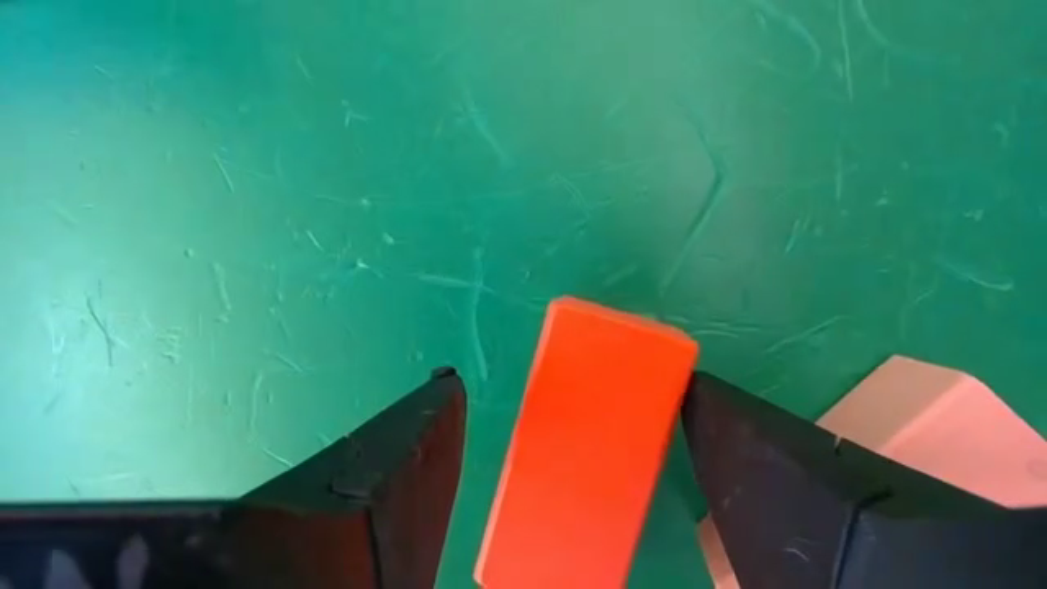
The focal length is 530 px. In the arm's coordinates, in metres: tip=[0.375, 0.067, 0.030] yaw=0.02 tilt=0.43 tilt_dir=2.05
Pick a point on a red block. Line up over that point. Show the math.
Red block: pixel (583, 442)
Where the gripper would land: (577, 391)
Offset right in the picture ≈ 0.002 m
Offset up in the picture ≈ -0.009 m
Picture right, in the arm's axes = (cos(yaw), sin(yaw)) = (cos(0.02), sin(0.02)) = (1.000, 0.020)
Picture up, in the arm's axes = (-sin(yaw), cos(yaw)) = (-0.020, 1.000)
Move = offset right × picture right + offset up × picture up = 0.002 × (1.000, 0.020) + (-0.009) × (-0.020, 1.000) = (0.002, -0.009) m
New position = tip + move = (0.375, 0.067) + (0.002, -0.009) = (0.377, 0.058) m
Distance to move = √(0.002² + (-0.009)²) = 0.009 m
Lined up before moving (within 0.02 m)? 0.009 < 0.02, so yes
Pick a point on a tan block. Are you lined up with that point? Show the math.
Tan block: pixel (939, 429)
Where the gripper would land: (577, 391)
Offset right in the picture ≈ 0.065 m
Offset up in the picture ≈ -0.005 m
Picture right, in the arm's axes = (cos(yaw), sin(yaw)) = (cos(0.02), sin(0.02)) = (1.000, 0.020)
Picture up, in the arm's axes = (-sin(yaw), cos(yaw)) = (-0.020, 1.000)
Move = offset right × picture right + offset up × picture up = 0.065 × (1.000, 0.020) + (-0.005) × (-0.020, 1.000) = (0.065, -0.004) m
New position = tip + move = (0.375, 0.067) + (0.065, -0.004) = (0.440, 0.063) m
Distance to move = √(0.065² + (-0.004)²) = 0.065 m
Lined up (within 0.02 m)? 0.065 ≥ 0.02, so no
